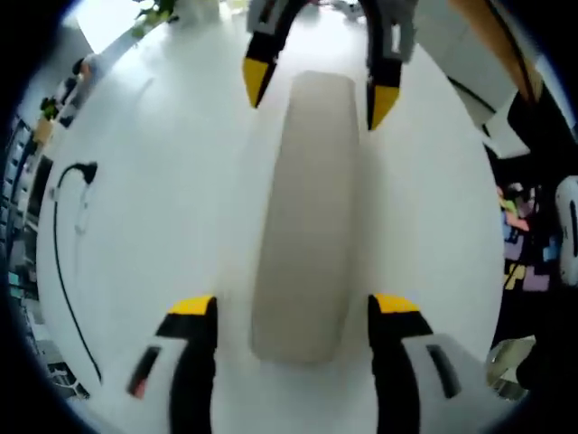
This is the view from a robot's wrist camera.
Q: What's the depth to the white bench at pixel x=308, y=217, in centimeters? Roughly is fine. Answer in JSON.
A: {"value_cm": 12}
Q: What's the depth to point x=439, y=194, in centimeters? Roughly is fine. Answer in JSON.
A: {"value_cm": 14}
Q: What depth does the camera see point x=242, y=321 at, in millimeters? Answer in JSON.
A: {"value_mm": 120}
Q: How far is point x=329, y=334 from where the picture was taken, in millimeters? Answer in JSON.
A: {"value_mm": 97}
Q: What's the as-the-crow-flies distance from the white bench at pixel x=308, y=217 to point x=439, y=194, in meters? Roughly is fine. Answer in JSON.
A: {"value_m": 0.14}
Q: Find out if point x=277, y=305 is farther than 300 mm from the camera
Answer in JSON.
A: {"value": false}
